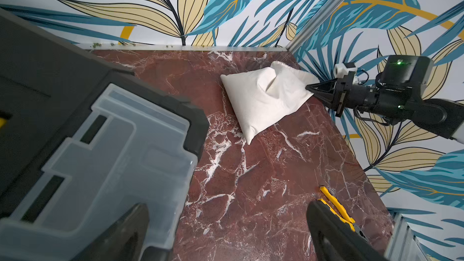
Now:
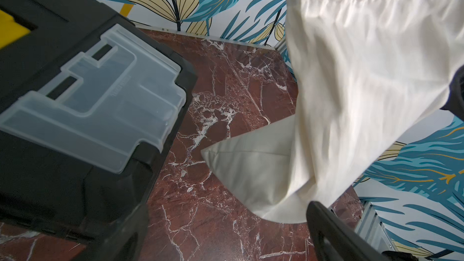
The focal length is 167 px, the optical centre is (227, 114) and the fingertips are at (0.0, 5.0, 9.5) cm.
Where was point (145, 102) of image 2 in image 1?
[149, 187]
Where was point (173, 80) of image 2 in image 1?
[181, 144]
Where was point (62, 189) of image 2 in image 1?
out of view
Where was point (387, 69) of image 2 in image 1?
out of view
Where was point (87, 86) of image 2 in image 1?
[77, 184]
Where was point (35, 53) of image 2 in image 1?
[10, 155]
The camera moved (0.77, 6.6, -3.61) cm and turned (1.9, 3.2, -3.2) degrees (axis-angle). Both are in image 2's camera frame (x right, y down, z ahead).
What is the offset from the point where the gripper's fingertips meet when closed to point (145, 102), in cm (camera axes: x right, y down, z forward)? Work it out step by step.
Same point in image 1: (149, 187)
Lens distortion: small
With the camera's turn undone = (149, 187) rotated by (-1.9, -3.2, 3.2) degrees = (132, 191)
Disparity in y = 191 - 102 = 89 px
Pixels from centre = 191 - 114 = 77 px
Depth = (focal length * move down - pixels from centre * move ahead) / disparity = (167 * 6.6 - 77 * (-3.61)) / 89 = (1102.2 - (-277.97)) / 89 = 1380.17 / 89 = 15.5 cm
Right of the camera = (x - centre x) * depth / focal length = (145 - 227) * 15.5 / 167 = -7.6 cm
Down from the camera = (y - centre y) * depth / focal length = (102 - 114) * 15.5 / 167 = -1.1 cm
From the fingertips = (right, down, depth) - fingertips = (-7.6, -1.1, 15.5) - (0.0, 5.0, 9.5) = (-7.6, -6.1, 6.0) cm
Is that point where the fingertips would close? no
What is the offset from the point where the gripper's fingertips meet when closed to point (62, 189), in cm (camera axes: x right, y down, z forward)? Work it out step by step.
Same point in image 1: out of view, so can't triangulate
Depth ≈ 11.4 cm
Right of the camera ≈ -11.2 cm
Down from the camera ≈ 4.8 cm
From the fingertips = (right, down, depth) - fingertips = (-11.2, 4.8, 11.4) - (0.0, 5.0, 9.5) = (-11.2, -0.2, 1.9) cm
Is that point where the fingertips would close? no
